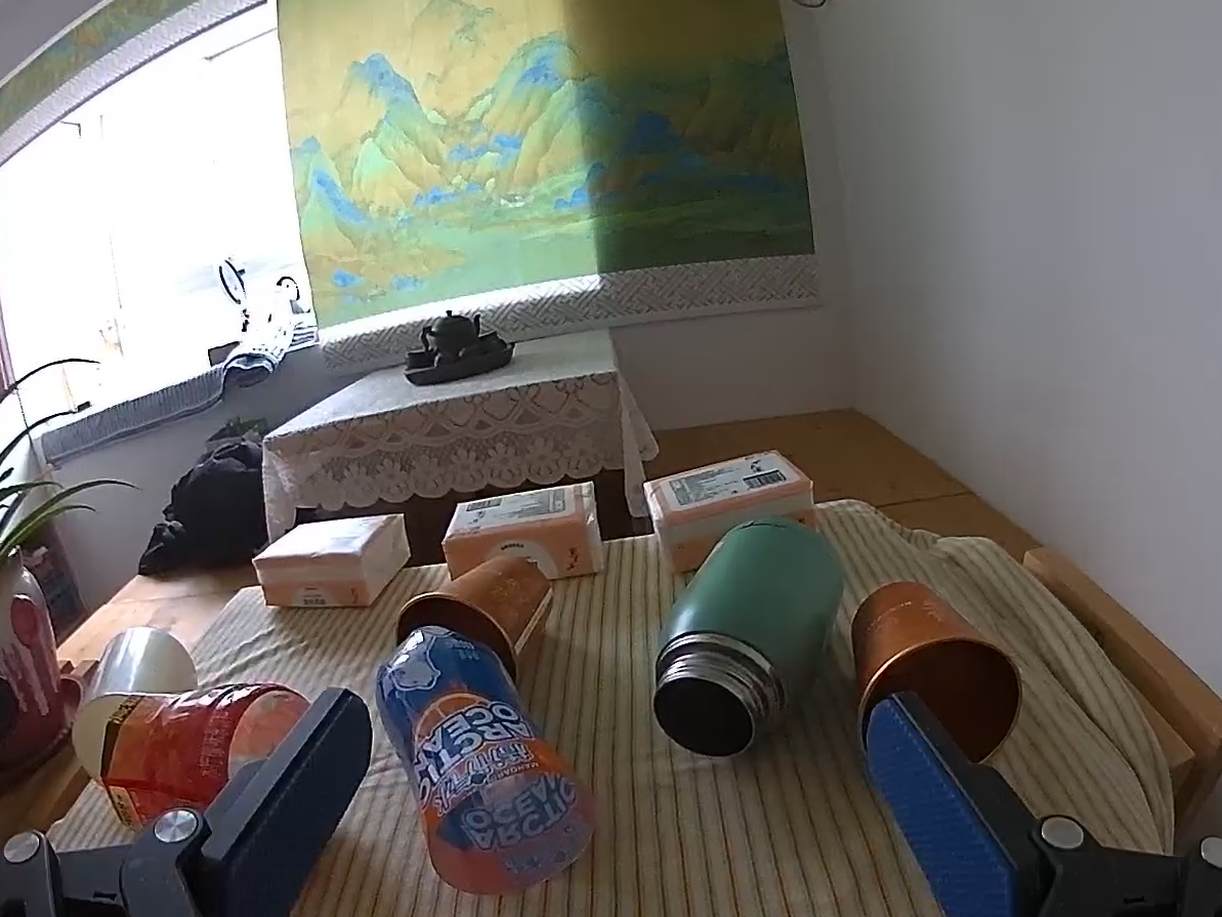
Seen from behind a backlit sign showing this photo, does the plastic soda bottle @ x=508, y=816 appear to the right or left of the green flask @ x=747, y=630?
right
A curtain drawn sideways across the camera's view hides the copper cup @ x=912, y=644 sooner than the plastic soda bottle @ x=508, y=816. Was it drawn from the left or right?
right
